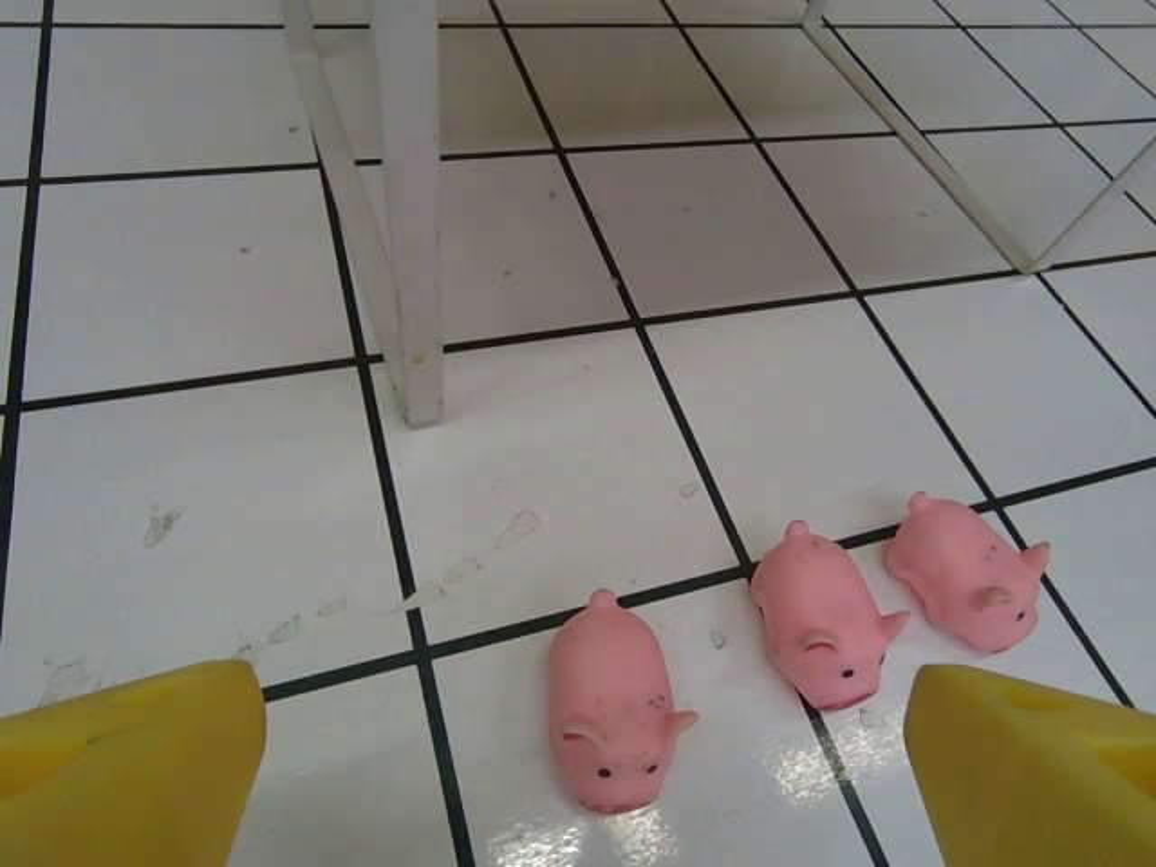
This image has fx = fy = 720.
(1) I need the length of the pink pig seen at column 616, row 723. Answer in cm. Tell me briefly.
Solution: It's about 4.5 cm long.
